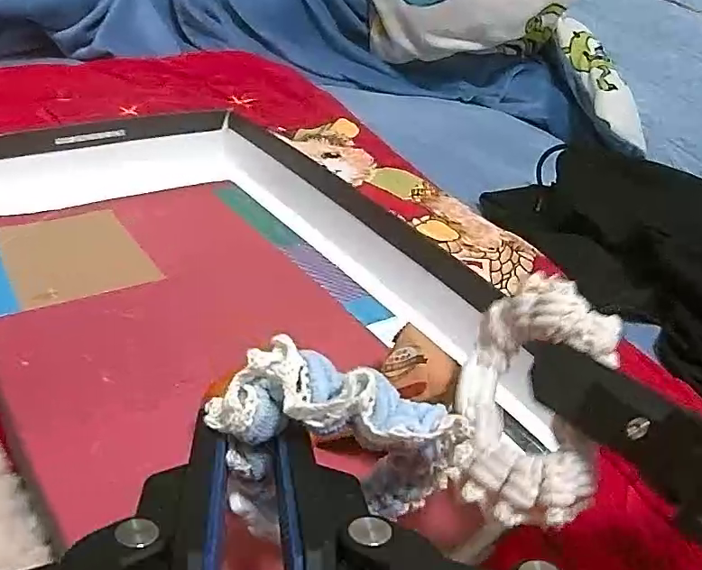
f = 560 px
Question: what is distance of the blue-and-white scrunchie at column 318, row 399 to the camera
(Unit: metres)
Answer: 0.107 metres.

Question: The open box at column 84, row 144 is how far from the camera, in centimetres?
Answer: 31.1 centimetres.

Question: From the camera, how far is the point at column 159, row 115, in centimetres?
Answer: 34.9 centimetres.

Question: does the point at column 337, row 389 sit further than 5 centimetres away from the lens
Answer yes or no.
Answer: Yes.

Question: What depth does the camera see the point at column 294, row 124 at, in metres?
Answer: 0.493 metres.

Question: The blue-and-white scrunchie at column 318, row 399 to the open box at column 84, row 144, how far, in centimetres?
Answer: 28.2 centimetres.

